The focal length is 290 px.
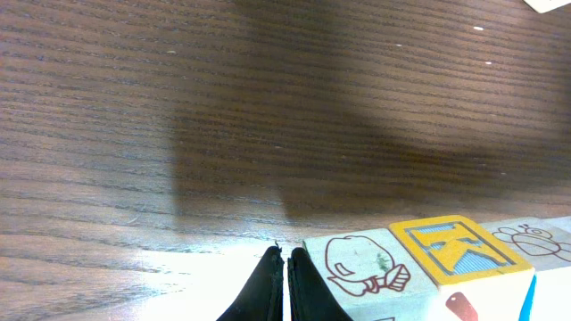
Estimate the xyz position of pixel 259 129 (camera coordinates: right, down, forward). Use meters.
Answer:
(-0.012, -0.014, 0.126)

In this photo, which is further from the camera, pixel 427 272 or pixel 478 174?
pixel 478 174

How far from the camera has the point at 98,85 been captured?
0.369 feet

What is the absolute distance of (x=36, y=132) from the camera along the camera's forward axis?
11.0cm

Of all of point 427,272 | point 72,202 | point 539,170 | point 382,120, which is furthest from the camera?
point 539,170

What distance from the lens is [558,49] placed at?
6.00 inches

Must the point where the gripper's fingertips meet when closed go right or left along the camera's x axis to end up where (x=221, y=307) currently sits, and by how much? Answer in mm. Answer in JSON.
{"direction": "left", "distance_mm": 29}

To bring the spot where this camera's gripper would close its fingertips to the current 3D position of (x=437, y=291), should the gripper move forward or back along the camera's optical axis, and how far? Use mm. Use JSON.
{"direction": "back", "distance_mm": 18}

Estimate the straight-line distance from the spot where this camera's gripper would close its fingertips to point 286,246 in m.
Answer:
0.040

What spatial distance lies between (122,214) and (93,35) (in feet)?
0.234

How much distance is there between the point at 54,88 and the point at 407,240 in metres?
0.141

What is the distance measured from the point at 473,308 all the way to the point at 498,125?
0.352 ft

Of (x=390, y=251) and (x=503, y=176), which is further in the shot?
(x=503, y=176)

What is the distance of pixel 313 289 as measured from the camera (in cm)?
6.5

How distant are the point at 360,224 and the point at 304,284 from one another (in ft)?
0.261

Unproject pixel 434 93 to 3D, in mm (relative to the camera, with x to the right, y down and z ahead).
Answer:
(73, -34, 141)

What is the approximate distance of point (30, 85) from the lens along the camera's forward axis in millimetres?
108

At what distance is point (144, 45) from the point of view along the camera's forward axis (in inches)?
4.50

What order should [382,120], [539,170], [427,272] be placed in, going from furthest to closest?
[539,170], [382,120], [427,272]

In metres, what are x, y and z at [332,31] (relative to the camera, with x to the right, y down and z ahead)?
(0.020, -0.058, 0.128)

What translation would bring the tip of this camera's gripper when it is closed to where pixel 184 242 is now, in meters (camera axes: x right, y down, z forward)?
(-0.043, 0.001, 0.030)

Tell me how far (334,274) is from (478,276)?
4.1 centimetres

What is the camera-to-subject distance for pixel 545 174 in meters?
0.159

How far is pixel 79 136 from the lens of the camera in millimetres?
113

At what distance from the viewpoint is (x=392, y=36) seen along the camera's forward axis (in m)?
0.134

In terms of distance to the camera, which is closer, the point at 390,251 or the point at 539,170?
the point at 390,251

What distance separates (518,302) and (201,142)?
0.123m
